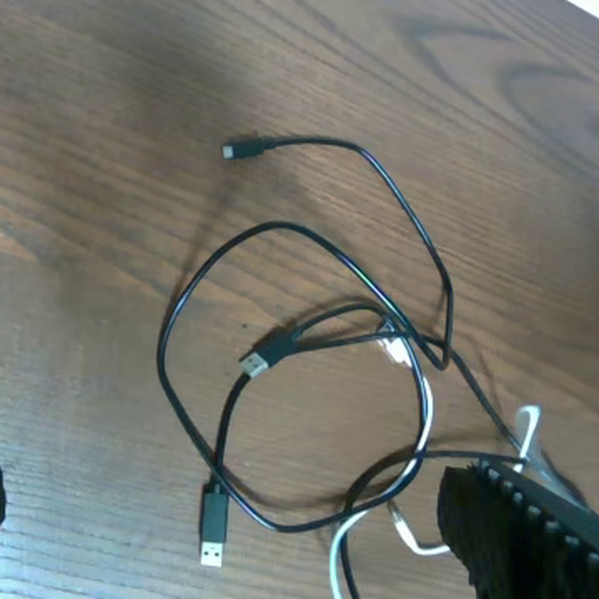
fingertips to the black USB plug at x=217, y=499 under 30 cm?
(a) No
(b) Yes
(b) Yes
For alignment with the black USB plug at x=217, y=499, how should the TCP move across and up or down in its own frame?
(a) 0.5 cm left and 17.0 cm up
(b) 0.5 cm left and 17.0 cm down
(b) 0.5 cm left and 17.0 cm down
